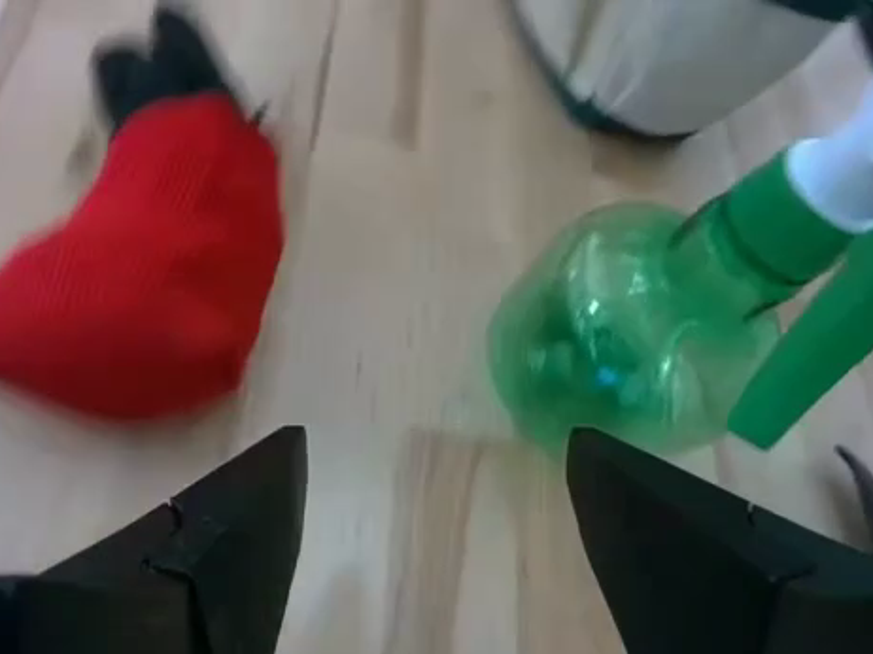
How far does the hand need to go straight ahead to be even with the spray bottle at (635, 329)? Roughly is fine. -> 8cm
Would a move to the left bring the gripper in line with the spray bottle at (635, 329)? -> no
